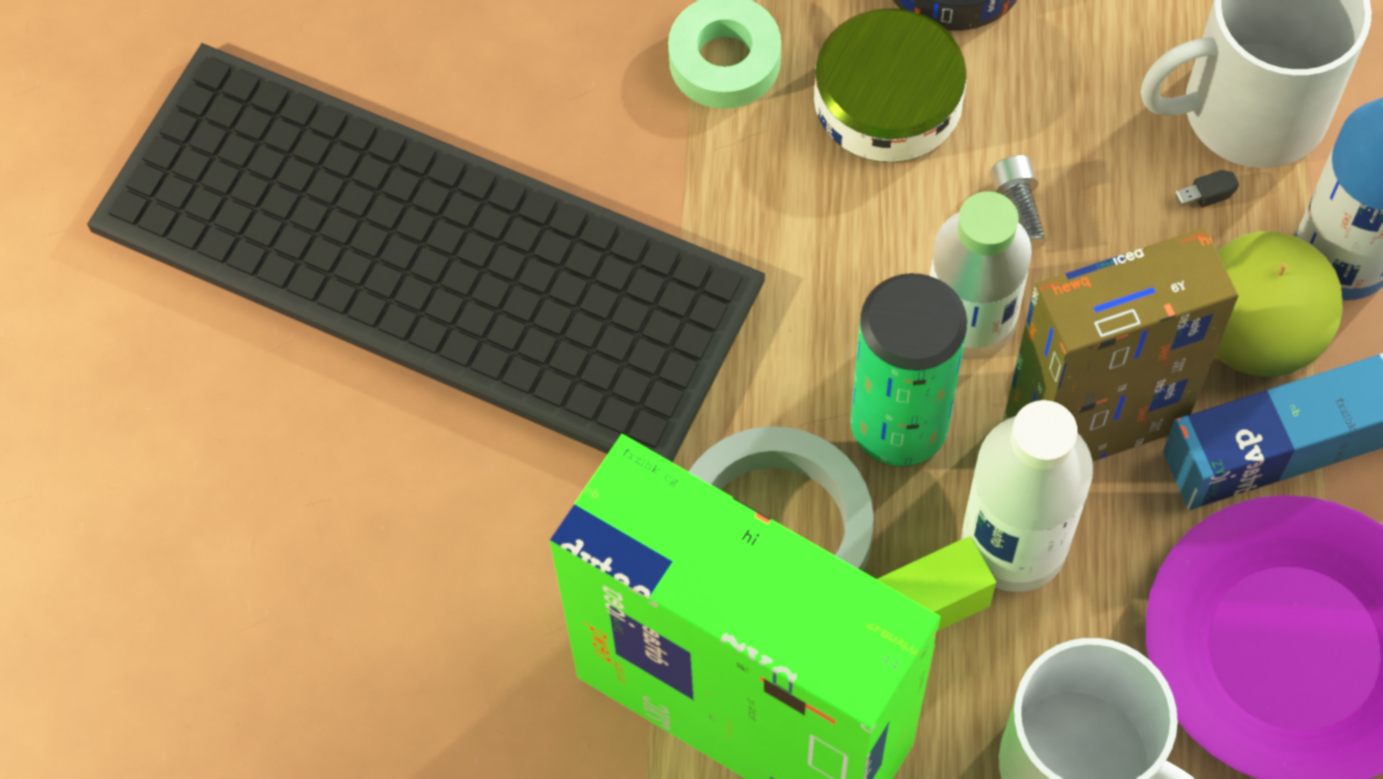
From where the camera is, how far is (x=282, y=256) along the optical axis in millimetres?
1404

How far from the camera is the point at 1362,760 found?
4.180ft

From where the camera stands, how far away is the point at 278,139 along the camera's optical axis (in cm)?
143.1

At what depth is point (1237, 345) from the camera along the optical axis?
4.371ft

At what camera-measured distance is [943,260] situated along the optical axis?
4.308 ft

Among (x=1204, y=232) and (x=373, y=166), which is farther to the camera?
(x=373, y=166)

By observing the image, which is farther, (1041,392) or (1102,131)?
(1102,131)

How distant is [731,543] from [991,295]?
0.852 feet

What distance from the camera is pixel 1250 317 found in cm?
132.2

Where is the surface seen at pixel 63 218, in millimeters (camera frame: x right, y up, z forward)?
(-355, 96, 1433)

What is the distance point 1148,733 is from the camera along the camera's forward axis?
127.5 centimetres

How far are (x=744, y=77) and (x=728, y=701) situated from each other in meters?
0.411

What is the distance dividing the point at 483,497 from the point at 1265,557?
41.5cm

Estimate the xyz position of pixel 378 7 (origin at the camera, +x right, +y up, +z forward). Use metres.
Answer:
(-0.183, 0.224, 1.486)

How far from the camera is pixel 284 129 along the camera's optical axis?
1.433m

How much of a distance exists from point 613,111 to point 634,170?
4.1 centimetres

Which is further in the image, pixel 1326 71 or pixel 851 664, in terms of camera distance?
pixel 1326 71

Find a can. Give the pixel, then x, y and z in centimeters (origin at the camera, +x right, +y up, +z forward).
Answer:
[907,368], at (10.6, 1.0, 124.1)
